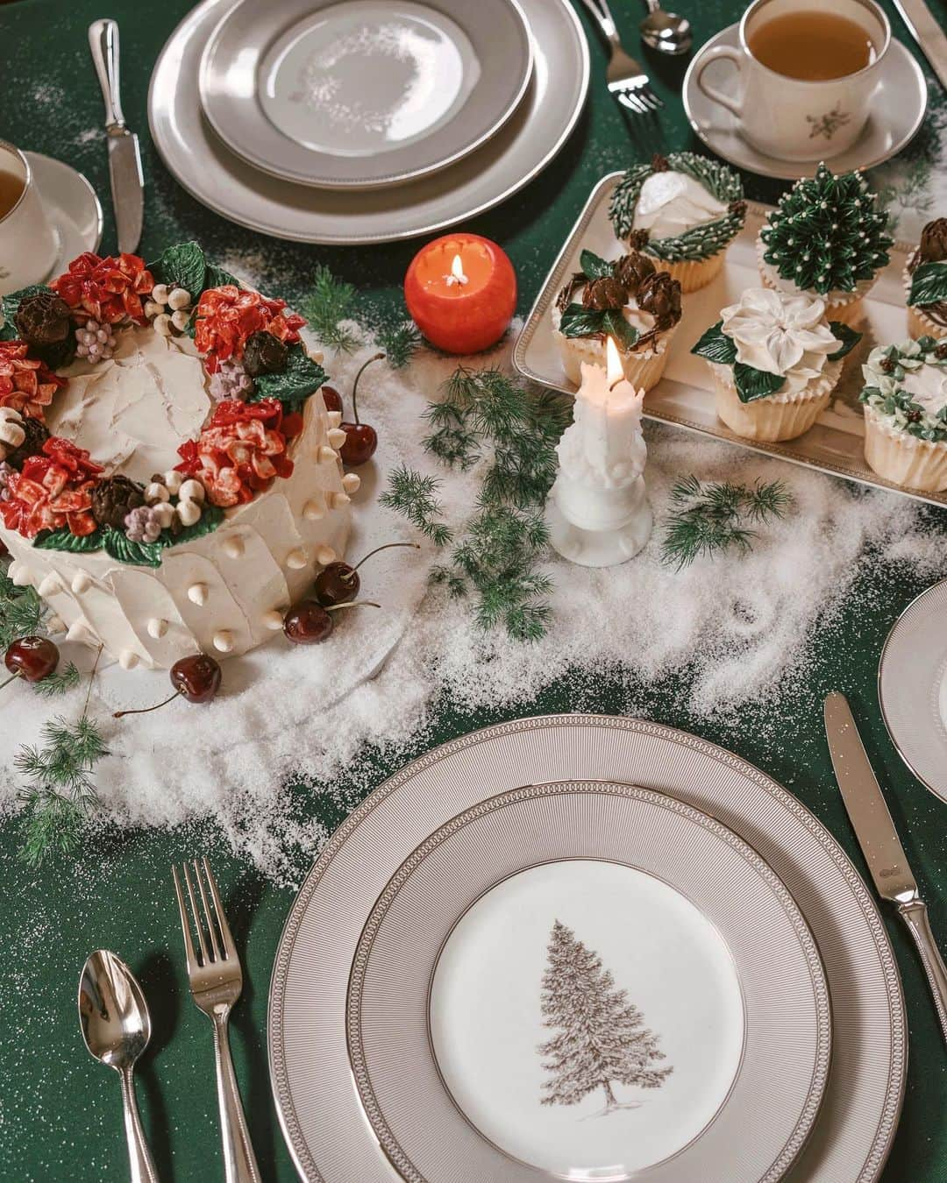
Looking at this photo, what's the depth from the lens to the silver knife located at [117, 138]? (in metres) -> 1.162 m
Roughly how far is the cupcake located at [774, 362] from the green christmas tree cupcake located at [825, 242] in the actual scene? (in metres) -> 0.080 m
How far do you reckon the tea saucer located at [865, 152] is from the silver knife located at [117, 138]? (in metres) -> 0.492 m
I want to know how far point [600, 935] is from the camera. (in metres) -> 0.894 m
